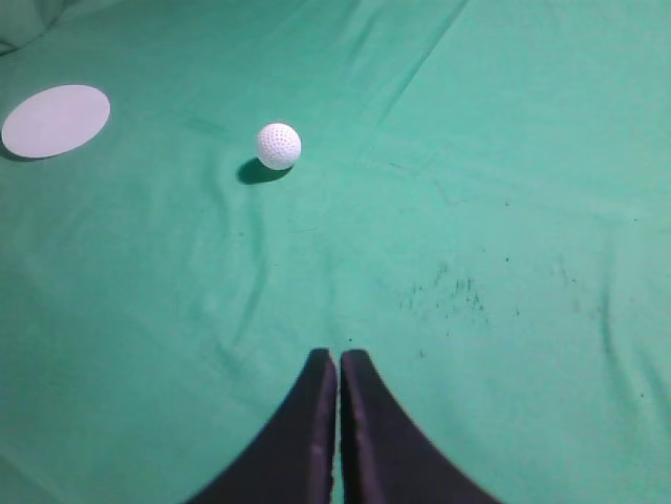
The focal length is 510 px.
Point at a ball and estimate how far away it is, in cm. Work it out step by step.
Pixel: (280, 146)
Edges: (278, 123), (278, 170)
Apparent size = 170 - 123 = 47 px
Actual size ≈ 4.0 cm
Distance from the camera = focal length * actual size / apparent size = 510 * 4.0 / 47 = 43.4 cm
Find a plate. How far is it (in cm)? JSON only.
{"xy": [56, 120], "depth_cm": 58.0}
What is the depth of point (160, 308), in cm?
38.5
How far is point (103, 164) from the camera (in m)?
0.52
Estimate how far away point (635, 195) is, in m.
0.37
